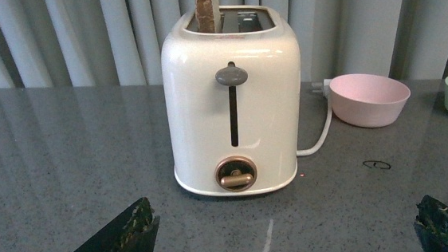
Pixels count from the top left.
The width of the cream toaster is 11.6 cm.
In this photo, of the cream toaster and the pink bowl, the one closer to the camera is the cream toaster.
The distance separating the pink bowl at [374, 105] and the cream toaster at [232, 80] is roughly 27.1 cm.
